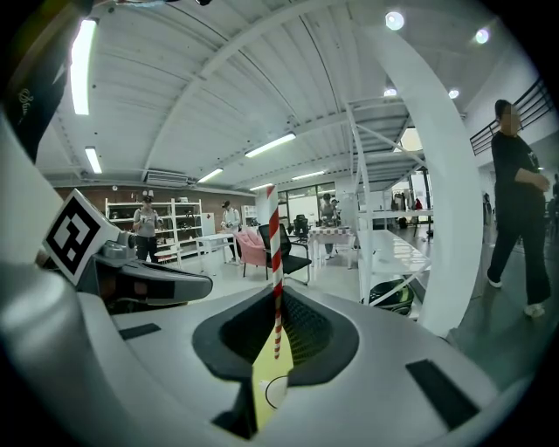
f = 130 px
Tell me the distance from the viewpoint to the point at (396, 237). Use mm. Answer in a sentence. Measured from the camera, the point at (396, 237) is 1526 millimetres away.
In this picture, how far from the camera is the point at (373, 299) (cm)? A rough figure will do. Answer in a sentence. Looking through the camera, the point at (373, 299) is about 88 centimetres away.
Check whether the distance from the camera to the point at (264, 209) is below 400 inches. yes
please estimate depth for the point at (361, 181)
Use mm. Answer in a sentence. The point at (361, 181) has a depth from the camera of 1440 millimetres.
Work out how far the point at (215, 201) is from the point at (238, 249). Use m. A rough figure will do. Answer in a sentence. The 3D distance between the point at (215, 201) and the point at (238, 249) comes to 3.08 metres.
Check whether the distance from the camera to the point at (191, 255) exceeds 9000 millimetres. no
